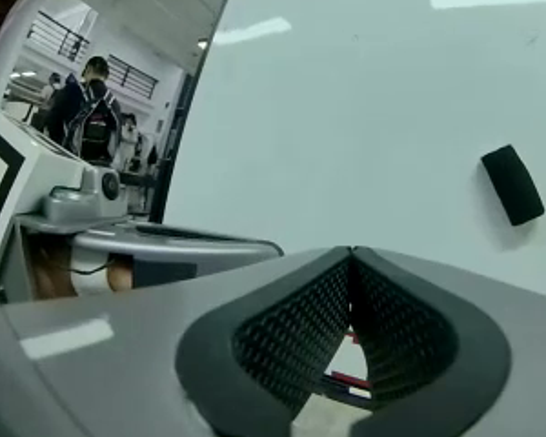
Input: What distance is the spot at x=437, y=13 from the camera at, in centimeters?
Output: 31.5 cm
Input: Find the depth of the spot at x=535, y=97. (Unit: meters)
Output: 0.250 m
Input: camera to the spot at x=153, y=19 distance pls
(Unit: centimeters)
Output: 278.7 cm
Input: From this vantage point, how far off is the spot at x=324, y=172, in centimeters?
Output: 44.1 cm
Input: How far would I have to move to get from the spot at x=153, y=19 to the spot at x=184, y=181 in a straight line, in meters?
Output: 3.365 m
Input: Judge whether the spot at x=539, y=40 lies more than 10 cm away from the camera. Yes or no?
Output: Yes
